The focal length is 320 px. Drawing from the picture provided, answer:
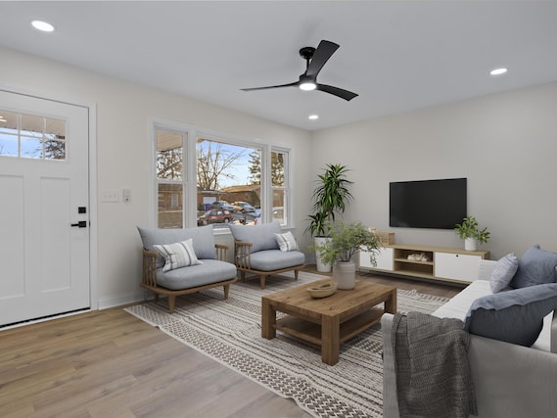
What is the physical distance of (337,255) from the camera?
294cm

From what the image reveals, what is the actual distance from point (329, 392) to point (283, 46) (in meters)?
2.86

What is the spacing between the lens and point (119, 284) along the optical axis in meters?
3.77

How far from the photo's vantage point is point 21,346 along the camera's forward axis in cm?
264

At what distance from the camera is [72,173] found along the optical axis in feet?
11.2

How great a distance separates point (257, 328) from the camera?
3.02 meters

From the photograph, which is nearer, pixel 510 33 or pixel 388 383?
pixel 388 383

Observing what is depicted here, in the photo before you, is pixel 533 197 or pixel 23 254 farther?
pixel 533 197

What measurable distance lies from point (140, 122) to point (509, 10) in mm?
3785

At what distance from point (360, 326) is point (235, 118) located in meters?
3.63

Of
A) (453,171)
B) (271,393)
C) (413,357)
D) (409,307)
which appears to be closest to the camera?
(413,357)

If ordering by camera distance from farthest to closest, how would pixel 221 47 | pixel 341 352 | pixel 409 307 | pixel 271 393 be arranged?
1. pixel 409 307
2. pixel 221 47
3. pixel 341 352
4. pixel 271 393

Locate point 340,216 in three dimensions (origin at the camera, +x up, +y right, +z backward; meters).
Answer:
(-0.15, 1.16, -6.12)

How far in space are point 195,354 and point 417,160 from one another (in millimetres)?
4332

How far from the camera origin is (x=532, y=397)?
1.33 m

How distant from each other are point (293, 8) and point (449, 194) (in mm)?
3620

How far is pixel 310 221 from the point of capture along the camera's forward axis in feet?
20.9

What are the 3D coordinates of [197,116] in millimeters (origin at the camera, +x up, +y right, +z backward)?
(1299, -1150, -4567)

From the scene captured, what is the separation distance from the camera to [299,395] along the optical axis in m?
1.96

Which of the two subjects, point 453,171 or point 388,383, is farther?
point 453,171

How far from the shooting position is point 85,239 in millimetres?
3498

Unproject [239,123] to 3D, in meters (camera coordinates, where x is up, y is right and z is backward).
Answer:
(1.35, -0.63, -5.15)

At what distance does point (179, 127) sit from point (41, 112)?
156cm
